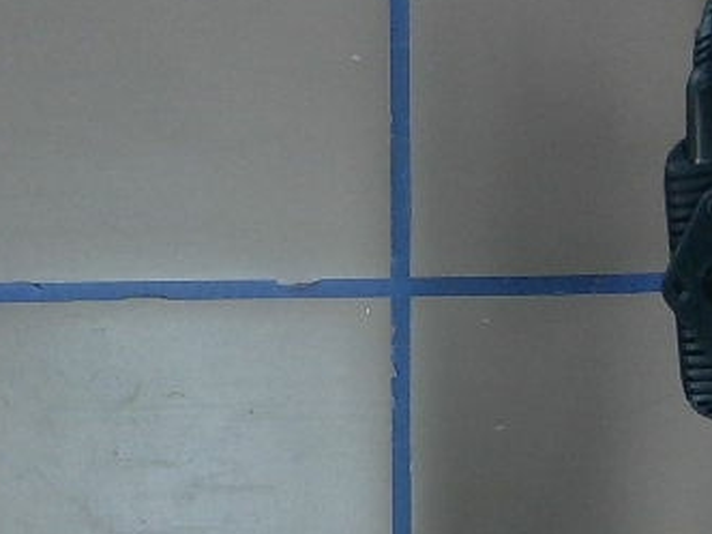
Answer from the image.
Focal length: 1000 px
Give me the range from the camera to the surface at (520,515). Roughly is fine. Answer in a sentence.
The surface at (520,515) has a depth from the camera of 52 cm.

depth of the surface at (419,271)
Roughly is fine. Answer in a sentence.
Along the camera's viewing axis, the surface at (419,271) is 52 cm out.

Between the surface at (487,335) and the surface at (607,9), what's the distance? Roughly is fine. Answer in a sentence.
distance from the surface at (487,335) to the surface at (607,9) is roughly 17 cm

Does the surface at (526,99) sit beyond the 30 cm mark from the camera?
Yes.

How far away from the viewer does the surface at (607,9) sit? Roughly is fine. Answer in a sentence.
Along the camera's viewing axis, the surface at (607,9) is 51 cm out.

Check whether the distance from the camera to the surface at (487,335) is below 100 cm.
Yes.

